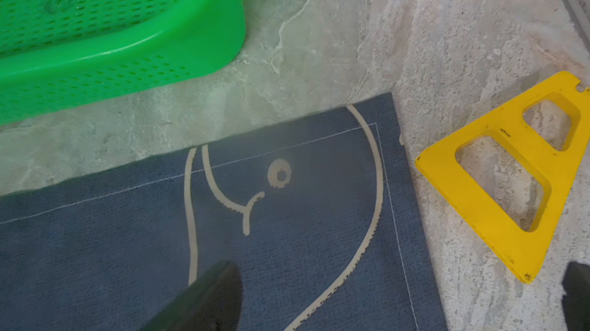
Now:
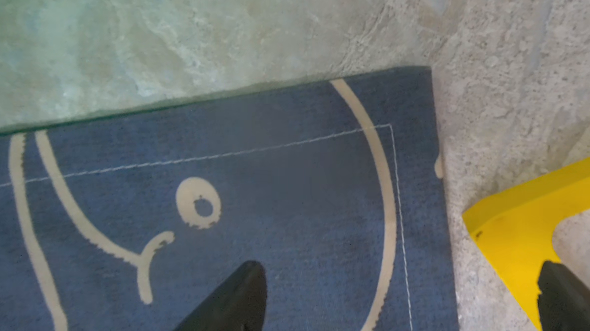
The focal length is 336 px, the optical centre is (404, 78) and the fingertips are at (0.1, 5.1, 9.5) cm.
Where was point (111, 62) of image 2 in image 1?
[239, 111]
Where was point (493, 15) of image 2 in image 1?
[416, 70]
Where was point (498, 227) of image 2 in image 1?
[428, 154]
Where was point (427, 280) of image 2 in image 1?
[402, 200]
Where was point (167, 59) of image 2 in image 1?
[266, 107]
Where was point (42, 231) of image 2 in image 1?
[195, 199]
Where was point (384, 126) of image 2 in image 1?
[372, 124]
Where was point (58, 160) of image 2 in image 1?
[210, 159]
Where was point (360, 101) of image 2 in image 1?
[359, 113]
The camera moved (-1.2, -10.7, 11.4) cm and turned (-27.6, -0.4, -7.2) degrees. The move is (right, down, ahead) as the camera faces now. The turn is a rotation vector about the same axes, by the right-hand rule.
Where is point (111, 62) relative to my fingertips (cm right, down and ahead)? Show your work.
Same point in image 1: (239, 111)
Lens distortion: small
Corrected for the turn = (239, 111) rotated by (27.6, 0.4, 7.2) degrees = (235, -81)
Disparity in y = -81 - 62 = -143 px
Pixels from centre = -81 - 78 = -159 px
Depth = (focal length * move down - pixels from centre * move ahead) / disparity = (336 * (-10.7) - (-159) * 11.4) / (-143) = (-3595.2 - (-1812.6)) / (-143) = -1782.6 / (-143) = 12.5 cm
Right of the camera = (x - centre x) * depth / focal length = (111 - 404) * 12.5 / 336 = -10.9 cm
Down from the camera = (y - centre y) * depth / focal length = (62 - 78) * 12.5 / 336 = -0.6 cm
From the fingertips = (right, down, depth) - fingertips = (-10.9, -0.6, 12.5) - (0.1, 5.1, 9.5) = (-11.0, -5.7, 3.0) cm
Between the fingers? no
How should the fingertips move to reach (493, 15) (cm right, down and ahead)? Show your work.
Same point in image 1: (416, 70)
Lens distortion: small
Corrected for the turn = (416, 70) rotated by (27.6, 0.4, 7.2) degrees = (433, -105)
Disparity in y = -105 - 15 = -120 px
Pixels from centre = -105 - 78 = -183 px
Depth = (focal length * move down - pixels from centre * move ahead) / disparity = (336 * (-10.7) - (-183) * 11.4) / (-120) = (-3595.2 - (-2086.2)) / (-120) = -1509 / (-120) = 12.6 cm
Right of the camera: about 3.3 cm
Down from the camera: about -2.2 cm
From the fingertips = (right, down, depth) - fingertips = (3.3, -2.2, 12.6) - (0.1, 5.1, 9.5) = (3.2, -7.3, 3.1) cm
Between the fingers? no
